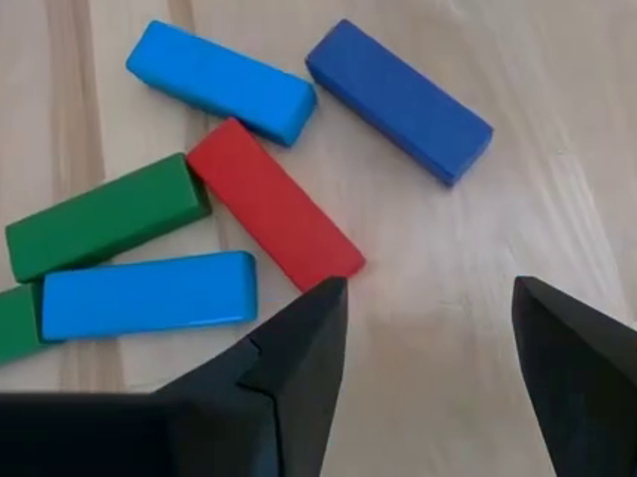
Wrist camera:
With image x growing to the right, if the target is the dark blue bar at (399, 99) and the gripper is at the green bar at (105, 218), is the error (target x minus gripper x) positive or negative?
positive
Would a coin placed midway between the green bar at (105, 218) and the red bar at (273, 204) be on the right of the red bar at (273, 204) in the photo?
no
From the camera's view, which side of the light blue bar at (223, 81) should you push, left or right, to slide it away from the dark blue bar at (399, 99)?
right
